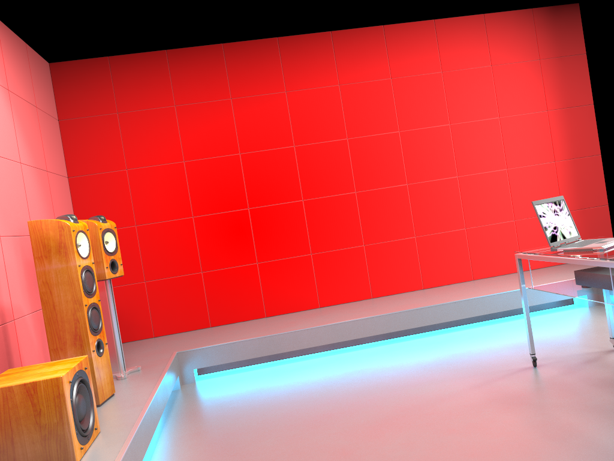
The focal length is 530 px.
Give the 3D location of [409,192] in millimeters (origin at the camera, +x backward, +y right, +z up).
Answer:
(-4990, 959, 352)

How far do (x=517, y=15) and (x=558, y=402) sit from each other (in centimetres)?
394

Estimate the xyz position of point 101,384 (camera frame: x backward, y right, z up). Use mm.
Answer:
(-2893, -1120, -837)

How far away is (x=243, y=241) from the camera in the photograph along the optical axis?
4796mm

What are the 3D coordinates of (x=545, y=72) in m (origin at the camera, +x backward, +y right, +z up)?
(-5.16, 2.31, 1.53)

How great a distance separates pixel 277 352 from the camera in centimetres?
404

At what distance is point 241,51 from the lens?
189 inches

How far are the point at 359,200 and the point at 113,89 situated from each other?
2.40m

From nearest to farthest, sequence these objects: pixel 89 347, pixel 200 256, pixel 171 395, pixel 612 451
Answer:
1. pixel 612 451
2. pixel 89 347
3. pixel 171 395
4. pixel 200 256

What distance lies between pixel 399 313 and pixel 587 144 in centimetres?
273

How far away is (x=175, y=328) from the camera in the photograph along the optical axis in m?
4.72

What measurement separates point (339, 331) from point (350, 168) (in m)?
1.58

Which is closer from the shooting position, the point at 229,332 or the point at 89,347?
the point at 89,347

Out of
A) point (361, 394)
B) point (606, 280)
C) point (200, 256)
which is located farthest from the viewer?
point (200, 256)

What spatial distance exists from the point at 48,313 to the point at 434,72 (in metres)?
3.90

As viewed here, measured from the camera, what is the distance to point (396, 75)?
16.3 ft

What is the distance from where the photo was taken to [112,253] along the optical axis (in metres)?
3.47

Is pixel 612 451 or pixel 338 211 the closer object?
pixel 612 451

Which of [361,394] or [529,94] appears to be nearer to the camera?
[361,394]

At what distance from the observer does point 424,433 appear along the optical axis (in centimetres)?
248

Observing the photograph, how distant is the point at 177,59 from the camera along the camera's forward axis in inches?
186

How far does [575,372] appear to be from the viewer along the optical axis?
2.95m

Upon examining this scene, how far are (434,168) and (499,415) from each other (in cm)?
290
